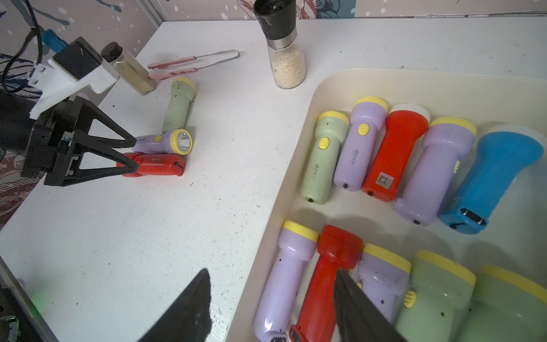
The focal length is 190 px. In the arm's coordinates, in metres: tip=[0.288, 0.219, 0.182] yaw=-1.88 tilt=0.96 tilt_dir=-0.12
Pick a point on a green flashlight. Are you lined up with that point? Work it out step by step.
Green flashlight: pixel (177, 106)
Going straight down, the gripper lands at: (304, 276)
Gap right in the picture ~ -0.237 m
Gap up in the picture ~ 0.282 m
Picture right, in the arm's axes = (cos(yaw), sin(yaw)) = (cos(-1.88), sin(-1.88)) = (-0.304, -0.953)
Picture up, in the arm's axes = (-sin(yaw), cos(yaw)) = (0.953, -0.304)
Move = gap right * picture right + gap up * picture up = -0.237 * (-0.304, -0.953) + 0.282 * (0.953, -0.304) = (0.341, 0.140) m
Target = tip + move = (0.288, 0.219) + (0.341, 0.140) = (0.629, 0.359) m
Distance to move = sqrt(0.341**2 + 0.140**2) = 0.369 m
Lined up (within 0.02 m)? 0.369 >= 0.02, so no
